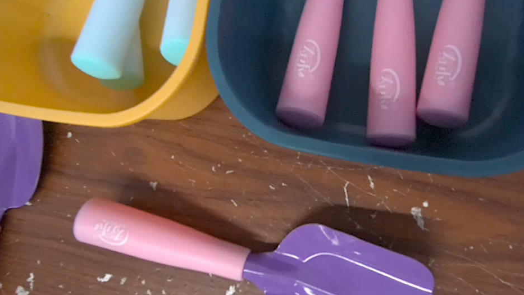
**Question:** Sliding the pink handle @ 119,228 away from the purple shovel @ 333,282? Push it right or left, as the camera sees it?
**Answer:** left

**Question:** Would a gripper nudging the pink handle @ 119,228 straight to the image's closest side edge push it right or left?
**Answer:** left

